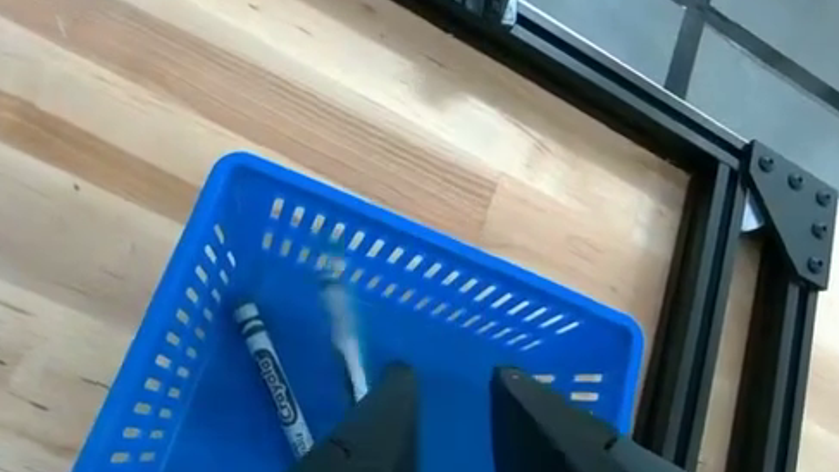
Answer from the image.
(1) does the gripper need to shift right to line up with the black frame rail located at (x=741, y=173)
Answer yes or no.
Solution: yes
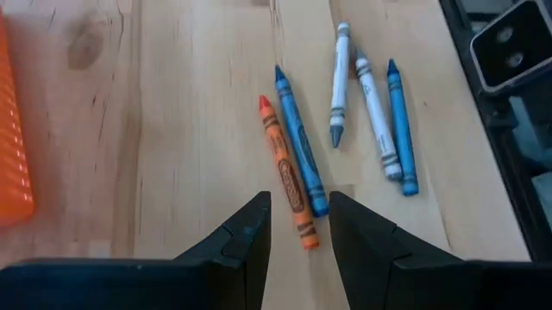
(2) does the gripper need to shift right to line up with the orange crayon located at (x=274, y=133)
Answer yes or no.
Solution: no
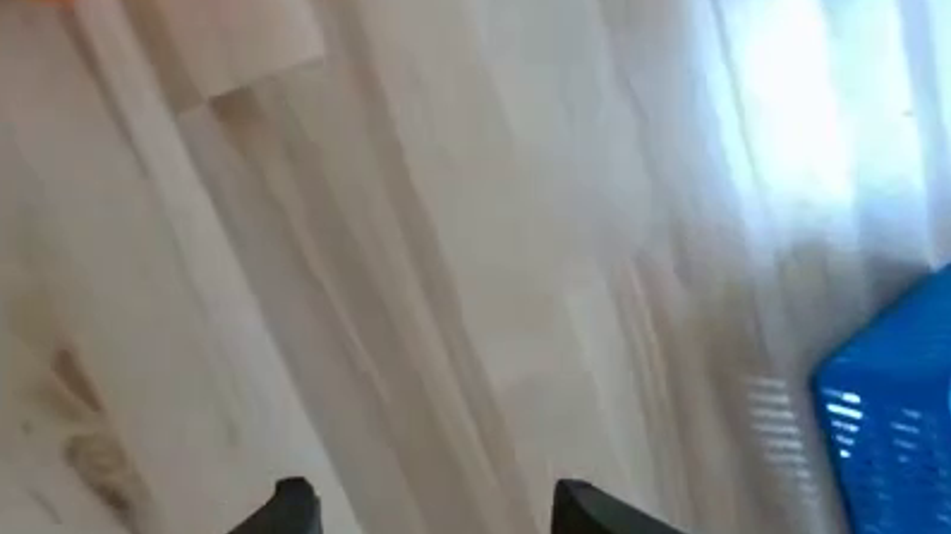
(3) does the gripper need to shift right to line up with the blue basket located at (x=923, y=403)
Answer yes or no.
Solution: yes
